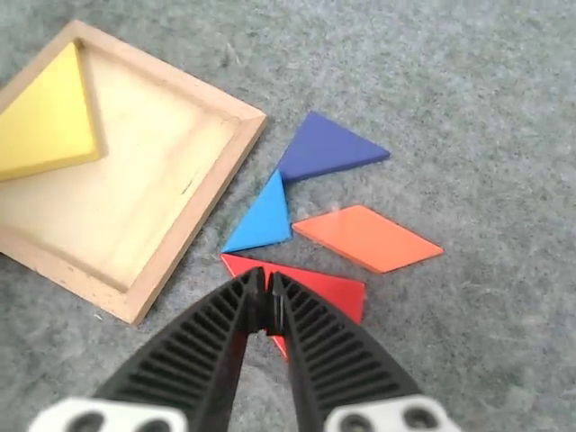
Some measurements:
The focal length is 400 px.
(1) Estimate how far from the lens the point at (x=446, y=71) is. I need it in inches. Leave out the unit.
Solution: 9.7
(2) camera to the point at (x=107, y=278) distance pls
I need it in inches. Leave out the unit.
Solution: 7.2
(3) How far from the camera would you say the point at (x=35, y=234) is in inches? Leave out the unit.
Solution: 7.4
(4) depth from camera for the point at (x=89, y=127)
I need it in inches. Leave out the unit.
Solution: 8.0
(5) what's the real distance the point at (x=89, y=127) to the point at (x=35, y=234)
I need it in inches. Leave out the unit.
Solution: 2.3
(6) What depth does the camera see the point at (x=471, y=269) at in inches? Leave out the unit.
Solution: 8.0
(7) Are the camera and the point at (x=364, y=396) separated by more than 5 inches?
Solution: No.
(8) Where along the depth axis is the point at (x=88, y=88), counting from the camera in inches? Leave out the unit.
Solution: 8.5
